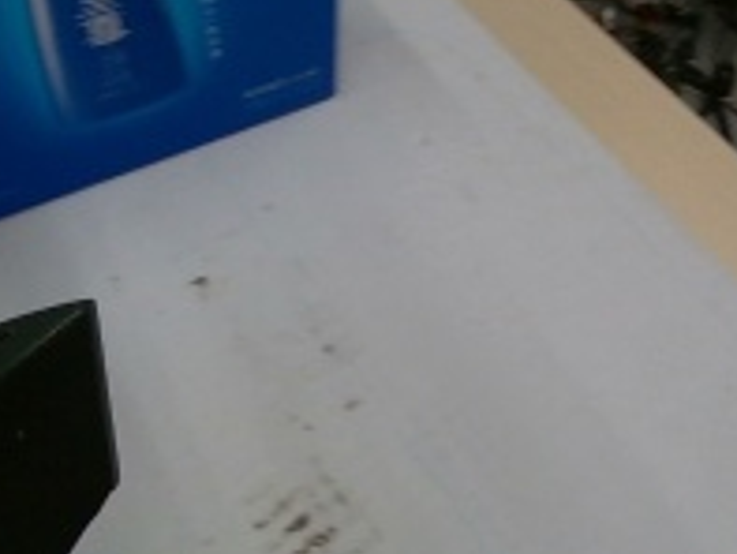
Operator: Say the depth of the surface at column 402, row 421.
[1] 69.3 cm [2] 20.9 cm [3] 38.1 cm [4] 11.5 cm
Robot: 3
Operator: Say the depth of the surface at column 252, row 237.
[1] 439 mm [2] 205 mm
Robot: 1
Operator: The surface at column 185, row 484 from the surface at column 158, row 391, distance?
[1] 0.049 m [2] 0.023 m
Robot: 1
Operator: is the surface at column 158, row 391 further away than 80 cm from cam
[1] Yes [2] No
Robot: 2
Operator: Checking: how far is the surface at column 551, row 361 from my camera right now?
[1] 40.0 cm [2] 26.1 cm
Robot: 1
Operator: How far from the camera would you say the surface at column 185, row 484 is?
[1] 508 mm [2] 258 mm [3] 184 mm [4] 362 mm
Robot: 4
